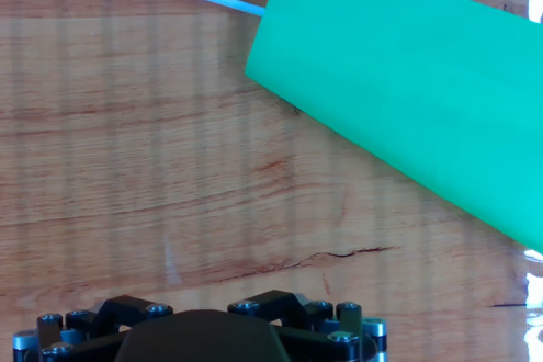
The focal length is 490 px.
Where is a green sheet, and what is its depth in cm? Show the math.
Position in the image: (415, 67)
Endpoints: (386, 161), (477, 3)
Apparent size = sqrt((477 - 386)^2 + (161 - 3)^2) = 182 px
Actual size: about 15.0 cm
Distance = focal length * actual size / apparent size = 490 * 15.0 / 182 = 40.4 cm
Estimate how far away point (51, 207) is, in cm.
44.5
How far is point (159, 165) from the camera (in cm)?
44.6
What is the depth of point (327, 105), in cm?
42.7
